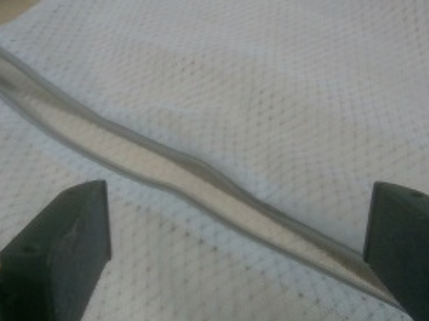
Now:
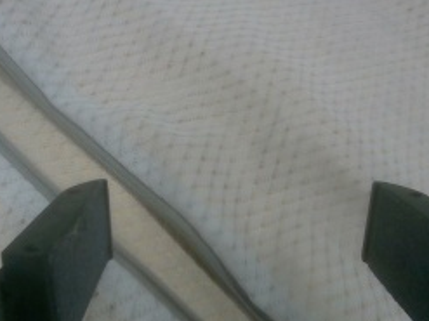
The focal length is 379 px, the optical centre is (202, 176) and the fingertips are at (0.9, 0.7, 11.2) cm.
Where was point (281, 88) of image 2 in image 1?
[261, 71]
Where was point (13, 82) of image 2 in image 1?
[73, 110]
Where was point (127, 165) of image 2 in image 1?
[156, 139]
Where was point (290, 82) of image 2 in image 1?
[268, 67]
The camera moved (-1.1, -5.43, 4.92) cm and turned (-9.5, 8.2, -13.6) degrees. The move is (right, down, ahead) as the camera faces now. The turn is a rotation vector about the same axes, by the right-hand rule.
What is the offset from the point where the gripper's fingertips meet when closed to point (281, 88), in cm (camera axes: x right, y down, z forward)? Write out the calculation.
In image 1: (261, 71)
Lens distortion: small
Corrected for the turn = (261, 71) rotated by (9.5, -8.2, 13.6) degrees = (240, 14)
Disparity in y = 14 − 88 = -74 px
Pixels from centre = 14 − 176 = -162 px
Depth = (focal length × move down − pixels from centre × move ahead) / disparity = (379 × (-5.43) − (-162) × 4.92) / (-74) = (-2057.97 − (-797.04)) / (-74) = -1260.93 / (-74) = 17.0 cm
Right of the camera = (x − centre x) × depth / focal length = (281 − 202) × 17.0 / 379 = 3.5 cm
Down from the camera = (y − centre y) × depth / focal length = (88 − 176) × 17.0 / 379 = -3.9 cm
Offset = (right, down, depth) − fingertips = (3.5, -3.9, 17.0) − (0.9, 0.7, 11.2) = (2.6, -4.6, 5.8) cm
Between the fingers? no
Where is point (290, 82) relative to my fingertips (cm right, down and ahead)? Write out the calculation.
In image 1: (268, 67)
Lens distortion: small
Corrected for the turn = (268, 67) rotated by (9.5, -8.2, 13.6) degrees = (248, 12)
Disparity in y = 12 − 82 = -70 px
Pixels from centre = 12 − 176 = -164 px
Depth = (focal length × move down − pixels from centre × move ahead) / disparity = (379 × (-5.43) − (-164) × 4.92) / (-70) = (-2057.97 − (-806.88)) / (-70) = -1251.09 / (-70) = 17.9 cm
Right of the camera = (x − centre x) × depth / focal length = (290 − 202) × 17.9 / 379 = 4.2 cm
Down from the camera = (y − centre y) × depth / focal length = (82 − 176) × 17.9 / 379 = -4.4 cm
Offset = (right, down, depth) − fingertips = (4.2, -4.4, 17.9) − (0.9, 0.7, 11.2) = (3.3, -5.1, 6.7) cm
Between the fingers? no
